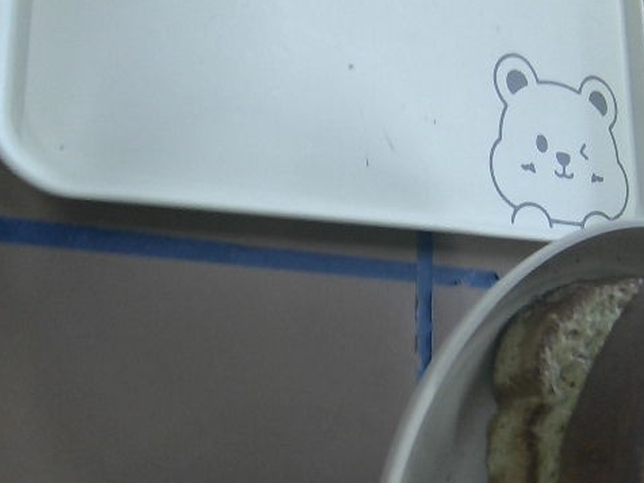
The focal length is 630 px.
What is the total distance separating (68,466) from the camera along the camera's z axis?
237 millimetres

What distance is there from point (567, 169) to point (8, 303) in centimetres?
29.0

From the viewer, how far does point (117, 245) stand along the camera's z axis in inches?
10.03

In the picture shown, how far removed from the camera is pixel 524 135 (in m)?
0.35

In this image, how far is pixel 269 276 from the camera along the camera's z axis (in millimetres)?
282

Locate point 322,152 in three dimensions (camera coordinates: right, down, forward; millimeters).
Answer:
(0, -42, 297)

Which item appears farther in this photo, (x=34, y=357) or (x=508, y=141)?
(x=508, y=141)

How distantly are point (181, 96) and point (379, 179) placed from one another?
100mm

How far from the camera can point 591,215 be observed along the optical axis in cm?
36.0

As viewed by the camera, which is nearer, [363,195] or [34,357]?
[34,357]

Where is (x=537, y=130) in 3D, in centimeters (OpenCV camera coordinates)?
(12.0, -6.2, 35.1)

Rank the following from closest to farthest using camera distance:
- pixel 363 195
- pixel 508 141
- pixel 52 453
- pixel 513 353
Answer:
1. pixel 513 353
2. pixel 52 453
3. pixel 363 195
4. pixel 508 141

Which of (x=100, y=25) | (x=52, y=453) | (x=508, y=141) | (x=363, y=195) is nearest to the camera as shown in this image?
(x=52, y=453)

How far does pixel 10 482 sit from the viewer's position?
0.746ft

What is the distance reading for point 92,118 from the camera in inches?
10.08

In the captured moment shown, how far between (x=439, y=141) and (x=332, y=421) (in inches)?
5.89

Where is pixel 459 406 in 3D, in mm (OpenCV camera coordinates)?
(41, 50, 187)

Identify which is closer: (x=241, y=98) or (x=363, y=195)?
(x=241, y=98)

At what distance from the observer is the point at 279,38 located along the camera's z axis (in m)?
0.30

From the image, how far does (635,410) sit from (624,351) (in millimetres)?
19

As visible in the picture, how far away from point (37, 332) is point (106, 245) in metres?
0.04

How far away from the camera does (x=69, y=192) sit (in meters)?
0.24

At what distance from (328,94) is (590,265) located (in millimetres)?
150
